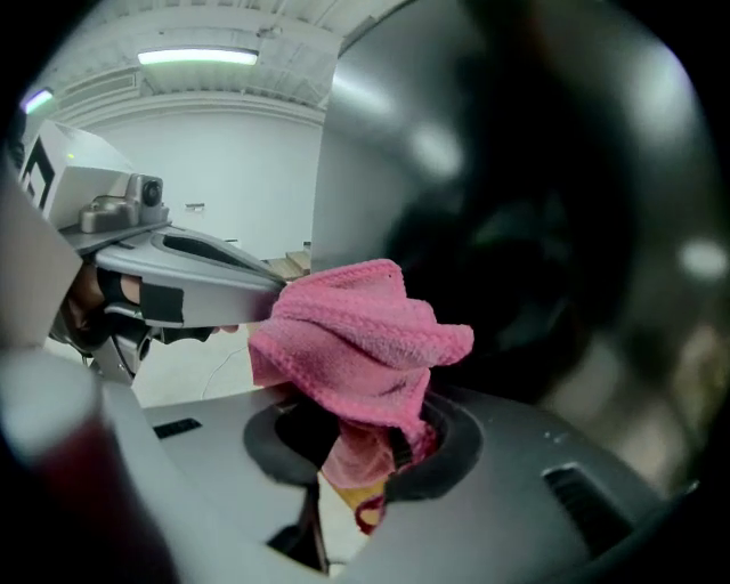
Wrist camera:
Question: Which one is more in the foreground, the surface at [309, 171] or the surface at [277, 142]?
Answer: surface at [277, 142]

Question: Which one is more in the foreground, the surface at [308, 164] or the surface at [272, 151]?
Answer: surface at [272, 151]

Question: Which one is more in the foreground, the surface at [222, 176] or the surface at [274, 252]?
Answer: surface at [222, 176]

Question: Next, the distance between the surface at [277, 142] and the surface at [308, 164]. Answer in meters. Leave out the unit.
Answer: 0.66

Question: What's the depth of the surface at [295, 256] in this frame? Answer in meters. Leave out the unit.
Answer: 2.92

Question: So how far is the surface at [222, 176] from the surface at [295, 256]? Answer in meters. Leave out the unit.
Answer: 1.78

